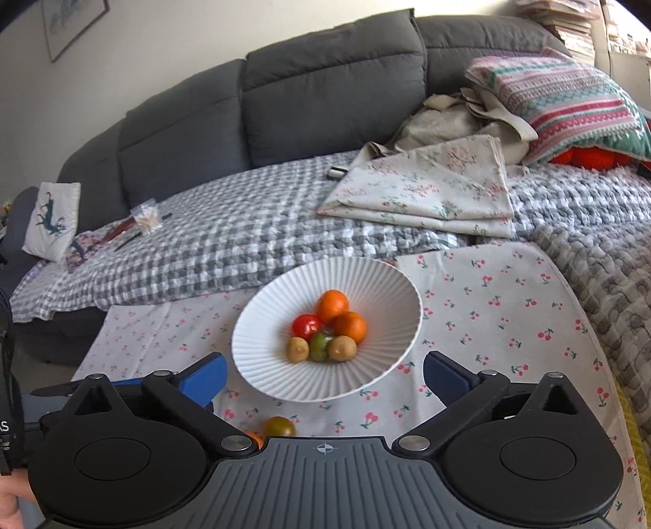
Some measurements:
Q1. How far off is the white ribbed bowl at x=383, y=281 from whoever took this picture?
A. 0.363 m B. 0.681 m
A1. A

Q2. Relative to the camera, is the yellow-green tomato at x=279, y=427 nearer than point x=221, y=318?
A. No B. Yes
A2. B

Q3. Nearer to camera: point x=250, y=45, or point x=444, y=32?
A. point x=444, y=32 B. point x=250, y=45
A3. A

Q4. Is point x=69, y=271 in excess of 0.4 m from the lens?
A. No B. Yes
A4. B

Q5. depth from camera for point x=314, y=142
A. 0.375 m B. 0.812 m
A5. B

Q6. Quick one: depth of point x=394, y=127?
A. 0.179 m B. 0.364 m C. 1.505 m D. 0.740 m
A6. D

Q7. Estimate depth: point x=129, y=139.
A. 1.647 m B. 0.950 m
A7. B

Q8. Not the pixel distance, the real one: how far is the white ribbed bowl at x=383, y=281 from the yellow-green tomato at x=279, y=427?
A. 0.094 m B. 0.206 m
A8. B

